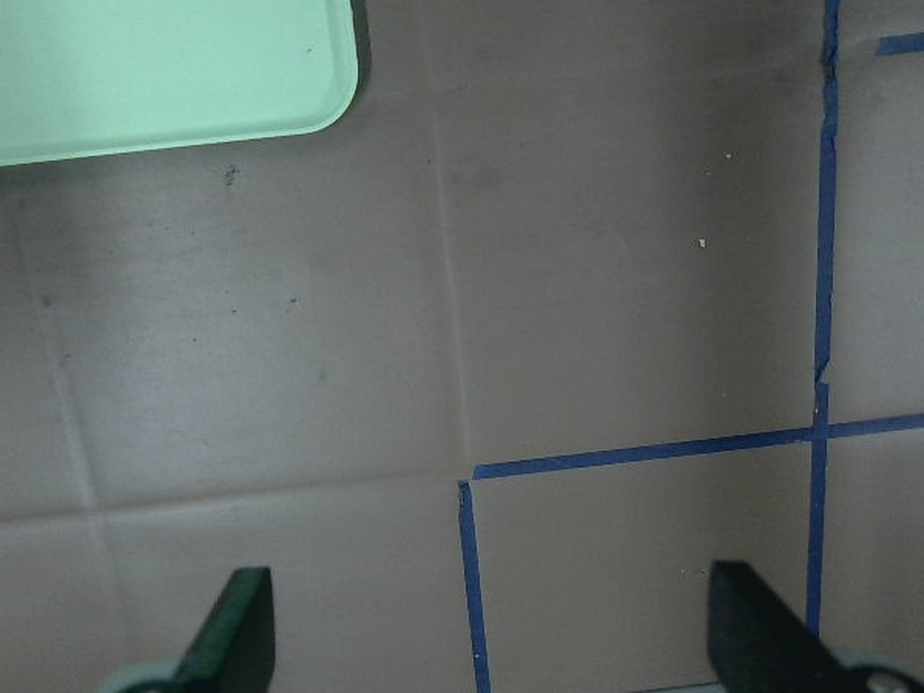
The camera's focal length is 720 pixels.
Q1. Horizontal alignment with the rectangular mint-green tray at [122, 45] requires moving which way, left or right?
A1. Left.

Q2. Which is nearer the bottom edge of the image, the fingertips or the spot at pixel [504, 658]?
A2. The spot at pixel [504, 658].

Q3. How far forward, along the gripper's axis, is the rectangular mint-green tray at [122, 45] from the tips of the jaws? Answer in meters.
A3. Around 0.251 m.

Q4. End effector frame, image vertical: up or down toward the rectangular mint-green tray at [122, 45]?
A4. Up.

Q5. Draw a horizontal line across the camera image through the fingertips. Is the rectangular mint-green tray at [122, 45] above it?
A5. Yes.

